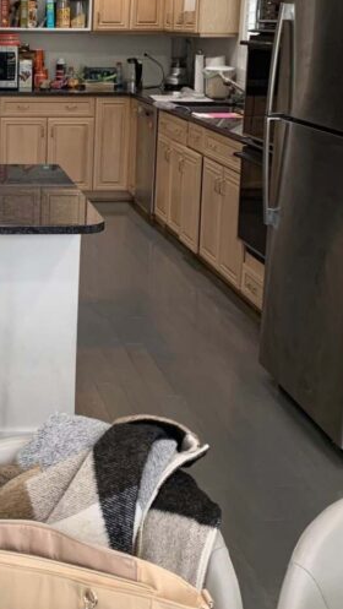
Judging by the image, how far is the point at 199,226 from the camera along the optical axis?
5787mm

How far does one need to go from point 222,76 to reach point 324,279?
346cm

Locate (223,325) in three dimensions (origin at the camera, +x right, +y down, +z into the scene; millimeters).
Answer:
(266, 102, 4815)

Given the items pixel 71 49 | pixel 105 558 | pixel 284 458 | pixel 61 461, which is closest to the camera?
pixel 105 558

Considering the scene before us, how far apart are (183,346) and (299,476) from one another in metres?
1.29

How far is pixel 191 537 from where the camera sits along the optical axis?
133 cm

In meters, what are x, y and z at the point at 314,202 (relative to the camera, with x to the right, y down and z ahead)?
(0.53, -0.38, 3.46)

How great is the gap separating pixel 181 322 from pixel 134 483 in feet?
11.4

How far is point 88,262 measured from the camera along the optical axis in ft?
19.1

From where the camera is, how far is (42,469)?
57.5 inches

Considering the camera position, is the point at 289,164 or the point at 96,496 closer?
the point at 96,496

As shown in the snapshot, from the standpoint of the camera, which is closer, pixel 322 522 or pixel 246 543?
pixel 322 522

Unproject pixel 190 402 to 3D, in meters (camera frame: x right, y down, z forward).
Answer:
(0.07, 0.39, 3.83)

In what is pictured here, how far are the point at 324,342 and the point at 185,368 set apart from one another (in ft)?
2.95

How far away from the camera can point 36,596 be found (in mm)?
1193

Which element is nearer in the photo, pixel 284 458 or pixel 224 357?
pixel 284 458

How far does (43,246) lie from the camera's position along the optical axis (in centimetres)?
301

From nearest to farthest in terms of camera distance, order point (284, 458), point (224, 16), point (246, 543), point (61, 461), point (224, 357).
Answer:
1. point (61, 461)
2. point (246, 543)
3. point (284, 458)
4. point (224, 357)
5. point (224, 16)

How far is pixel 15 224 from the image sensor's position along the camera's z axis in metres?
2.75

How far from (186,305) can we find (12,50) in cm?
334

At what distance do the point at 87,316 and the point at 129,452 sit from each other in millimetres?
3453

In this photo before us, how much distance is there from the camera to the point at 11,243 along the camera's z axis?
118 inches

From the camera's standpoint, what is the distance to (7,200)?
10.0ft
